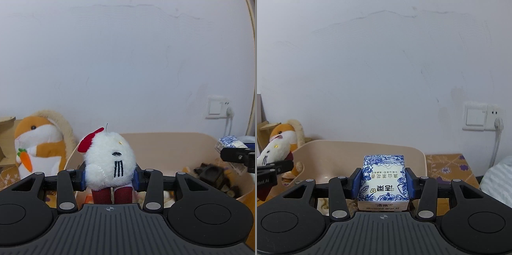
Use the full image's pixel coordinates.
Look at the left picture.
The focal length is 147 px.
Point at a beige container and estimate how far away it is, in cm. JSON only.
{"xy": [169, 143], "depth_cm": 31.2}
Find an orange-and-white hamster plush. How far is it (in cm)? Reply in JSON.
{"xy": [39, 143], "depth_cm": 26.7}
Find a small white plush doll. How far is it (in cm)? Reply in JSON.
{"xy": [109, 160], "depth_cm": 12.1}
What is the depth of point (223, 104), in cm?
46.3
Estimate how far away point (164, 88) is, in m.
0.419
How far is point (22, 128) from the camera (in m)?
0.267
